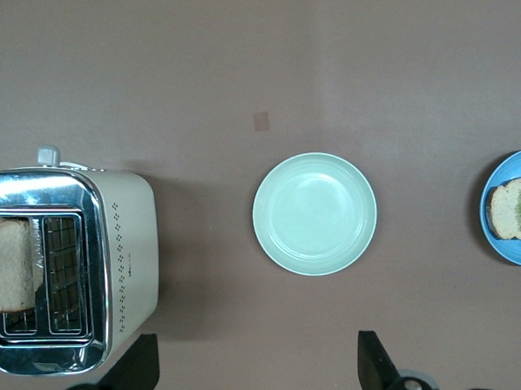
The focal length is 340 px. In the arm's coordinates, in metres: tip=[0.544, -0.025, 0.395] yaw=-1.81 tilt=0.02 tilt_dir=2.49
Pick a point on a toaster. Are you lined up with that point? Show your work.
Toaster: pixel (80, 248)
Going straight down, the gripper lands at: (277, 224)
Error right in the picture ≈ -0.223 m
Error up in the picture ≈ 0.002 m
Picture right, in the arm's axes = (cos(yaw), sin(yaw)) = (cos(-1.81), sin(-1.81)) = (-0.237, -0.972)
Picture up, in the arm's axes = (-sin(yaw), cos(yaw)) = (0.972, -0.237)
Move = error right · picture right + error up · picture up = -0.223 · (-0.237, -0.972) + 0.002 · (0.972, -0.237) = (0.055, 0.216) m
Target = tip + move = (0.544, -0.025) + (0.055, 0.216) = (0.599, 0.191) m
Length of the move = √(0.055² + 0.216²) = 0.223 m
Lined up (within 0.02 m)? 0.223 ≥ 0.02, so no
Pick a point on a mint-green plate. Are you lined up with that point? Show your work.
Mint-green plate: pixel (314, 204)
Going straight down, the gripper lands at: (277, 224)
Error right in the picture ≈ 0.062 m
Error up in the picture ≈ 0.033 m
Picture right, in the arm's axes = (cos(yaw), sin(yaw)) = (cos(-1.81), sin(-1.81)) = (-0.237, -0.972)
Picture up, in the arm's axes = (-sin(yaw), cos(yaw)) = (0.972, -0.237)
Move = error right · picture right + error up · picture up = 0.062 · (-0.237, -0.972) + 0.033 · (0.972, -0.237) = (0.017, -0.068) m
Target = tip + move = (0.544, -0.025) + (0.017, -0.068) = (0.561, -0.093) m
Length of the move = √(0.017² + (-0.068)²) = 0.070 m
Lined up (within 0.02 m)? 0.070 ≥ 0.02, so no
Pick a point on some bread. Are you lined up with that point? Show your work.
Bread: pixel (16, 274)
Going straight down, the gripper lands at: (277, 224)
Error right in the picture ≈ -0.295 m
Error up in the picture ≈ -0.024 m
Picture right, in the arm's axes = (cos(yaw), sin(yaw)) = (cos(-1.81), sin(-1.81)) = (-0.237, -0.972)
Picture up, in the arm's axes = (-sin(yaw), cos(yaw)) = (0.972, -0.237)
Move = error right · picture right + error up · picture up = -0.295 · (-0.237, -0.972) + (-0.024) · (0.972, -0.237) = (0.047, 0.292) m
Target = tip + move = (0.544, -0.025) + (0.047, 0.292) = (0.591, 0.267) m
Length of the move = √(0.047² + 0.292²) = 0.296 m
Lined up (within 0.02 m)? 0.296 ≥ 0.02, so no
